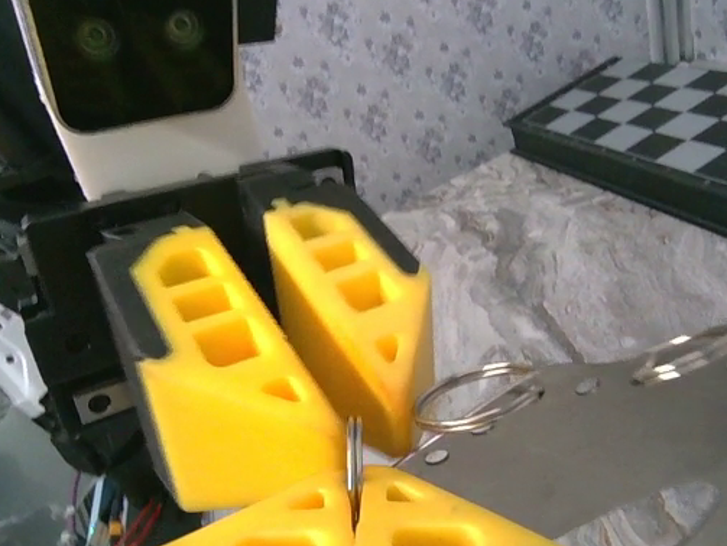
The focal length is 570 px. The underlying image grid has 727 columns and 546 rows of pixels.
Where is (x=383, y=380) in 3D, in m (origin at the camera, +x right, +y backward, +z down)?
(0.004, -0.101, 0.019)

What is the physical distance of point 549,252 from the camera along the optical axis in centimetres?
55.8

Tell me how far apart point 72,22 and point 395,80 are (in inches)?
25.15

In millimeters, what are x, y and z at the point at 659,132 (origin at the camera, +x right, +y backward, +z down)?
(296, -572, -141)

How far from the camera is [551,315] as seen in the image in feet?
1.620

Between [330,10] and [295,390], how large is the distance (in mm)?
645

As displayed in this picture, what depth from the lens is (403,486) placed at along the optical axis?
0.271 ft

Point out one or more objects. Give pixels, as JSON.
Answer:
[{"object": "keyring", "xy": [687, 357]}]

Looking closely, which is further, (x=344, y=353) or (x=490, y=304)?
(x=490, y=304)

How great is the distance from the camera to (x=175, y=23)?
0.126 m

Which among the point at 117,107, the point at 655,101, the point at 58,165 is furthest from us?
the point at 655,101

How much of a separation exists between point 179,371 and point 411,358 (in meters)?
0.041

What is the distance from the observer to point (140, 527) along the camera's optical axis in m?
0.472

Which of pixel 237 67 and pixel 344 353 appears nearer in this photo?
pixel 344 353

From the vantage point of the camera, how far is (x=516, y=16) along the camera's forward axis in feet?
2.362

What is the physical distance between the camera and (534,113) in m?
0.707

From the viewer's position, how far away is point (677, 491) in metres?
0.344

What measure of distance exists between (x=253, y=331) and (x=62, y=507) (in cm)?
55.7
